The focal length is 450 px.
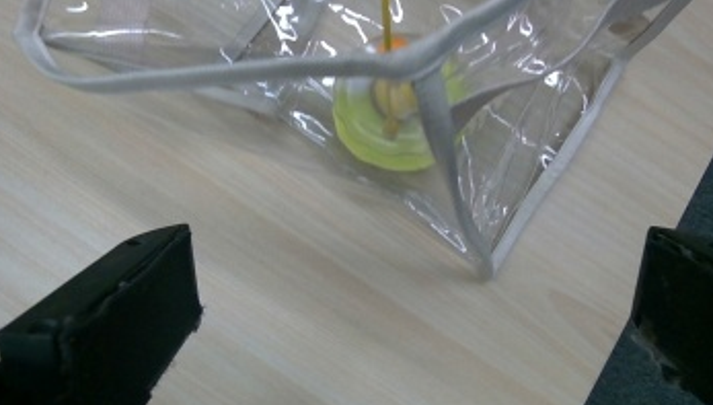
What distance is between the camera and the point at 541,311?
1.002 ft

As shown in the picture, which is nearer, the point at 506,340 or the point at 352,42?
the point at 506,340

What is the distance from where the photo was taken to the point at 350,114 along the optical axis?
0.306 metres

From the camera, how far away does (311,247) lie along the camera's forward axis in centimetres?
31.1

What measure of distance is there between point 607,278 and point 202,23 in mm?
348

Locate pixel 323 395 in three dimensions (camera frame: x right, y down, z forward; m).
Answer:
(-0.022, 0.128, 0.294)

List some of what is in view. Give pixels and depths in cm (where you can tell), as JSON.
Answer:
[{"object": "disc", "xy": [391, 128], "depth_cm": 30.1}, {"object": "thin yellow rod", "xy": [385, 5]}, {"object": "bag", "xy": [194, 35], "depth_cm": 33.4}]

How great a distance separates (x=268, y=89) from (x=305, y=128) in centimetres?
3.8

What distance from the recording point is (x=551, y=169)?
32.1cm

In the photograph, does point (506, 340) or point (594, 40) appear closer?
point (506, 340)

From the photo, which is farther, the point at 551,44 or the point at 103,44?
the point at 551,44

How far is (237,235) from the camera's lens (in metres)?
0.311

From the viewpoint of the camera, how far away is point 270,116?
0.325 m

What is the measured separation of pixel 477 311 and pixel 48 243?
0.297m

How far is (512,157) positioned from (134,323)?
0.976ft

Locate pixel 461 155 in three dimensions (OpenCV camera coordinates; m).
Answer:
(0.076, -0.034, 0.322)

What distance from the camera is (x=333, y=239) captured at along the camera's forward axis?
0.312 m

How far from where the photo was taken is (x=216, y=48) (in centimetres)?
33.2
